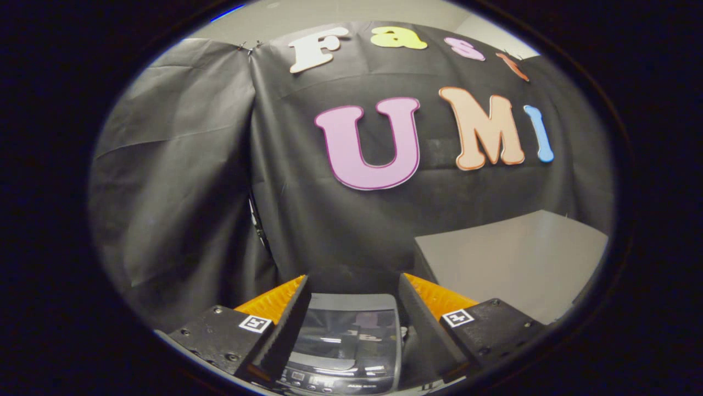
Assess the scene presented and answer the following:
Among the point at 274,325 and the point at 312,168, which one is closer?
the point at 274,325

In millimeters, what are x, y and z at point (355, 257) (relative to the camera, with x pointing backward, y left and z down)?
(-564, 1, 193)

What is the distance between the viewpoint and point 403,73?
399 millimetres

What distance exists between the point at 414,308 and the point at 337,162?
0.48 meters

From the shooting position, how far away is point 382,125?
0.46 metres

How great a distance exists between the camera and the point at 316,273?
0.59 meters

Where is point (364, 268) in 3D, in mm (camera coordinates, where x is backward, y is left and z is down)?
(-567, -32, 240)

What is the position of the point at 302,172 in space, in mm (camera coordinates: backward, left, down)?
(-533, 162, -116)

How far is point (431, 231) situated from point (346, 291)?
0.38m

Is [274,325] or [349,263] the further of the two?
[349,263]

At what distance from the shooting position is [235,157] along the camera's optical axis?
1.443ft

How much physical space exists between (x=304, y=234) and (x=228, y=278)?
0.30 meters

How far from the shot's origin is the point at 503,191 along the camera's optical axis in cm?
44.3

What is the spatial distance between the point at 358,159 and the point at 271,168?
275 mm

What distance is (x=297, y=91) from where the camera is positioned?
466 millimetres

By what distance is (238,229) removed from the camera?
0.45 metres

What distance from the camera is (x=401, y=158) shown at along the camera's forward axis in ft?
1.56

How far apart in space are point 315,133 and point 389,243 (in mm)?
449

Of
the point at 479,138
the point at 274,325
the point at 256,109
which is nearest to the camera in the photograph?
the point at 274,325

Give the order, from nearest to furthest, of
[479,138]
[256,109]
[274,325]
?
[274,325] → [479,138] → [256,109]

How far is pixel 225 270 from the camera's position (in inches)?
14.43

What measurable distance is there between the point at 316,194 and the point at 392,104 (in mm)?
388

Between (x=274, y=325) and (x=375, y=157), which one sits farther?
(x=375, y=157)
